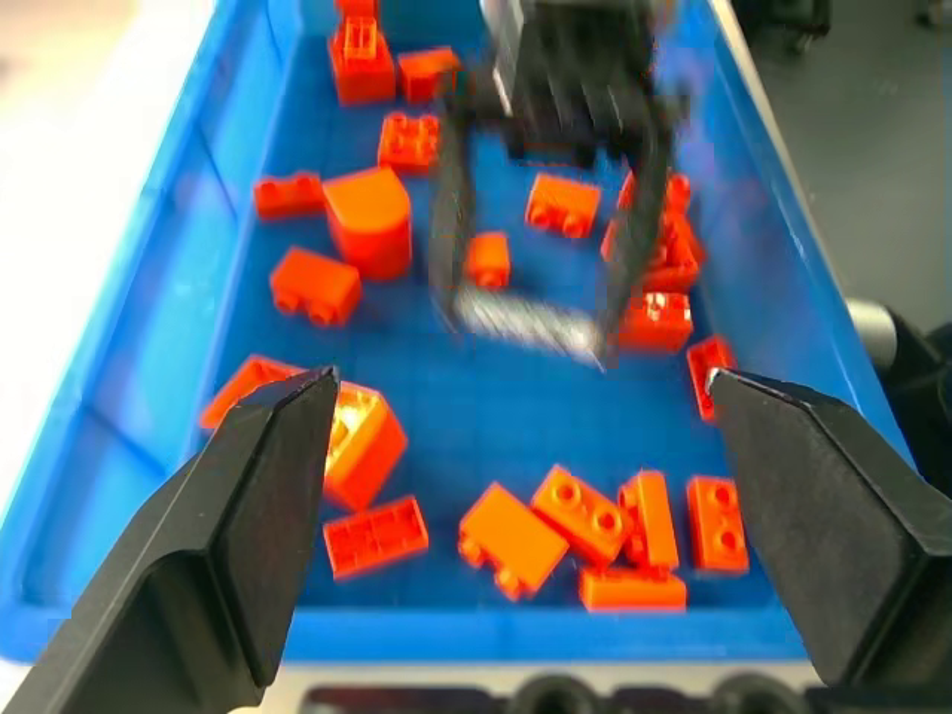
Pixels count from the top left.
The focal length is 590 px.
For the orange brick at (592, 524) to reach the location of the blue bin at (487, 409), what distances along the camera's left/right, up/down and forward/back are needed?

left: 3.1cm / up: 3.2cm / forward: 3.7cm

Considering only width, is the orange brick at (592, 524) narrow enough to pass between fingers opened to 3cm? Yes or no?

yes

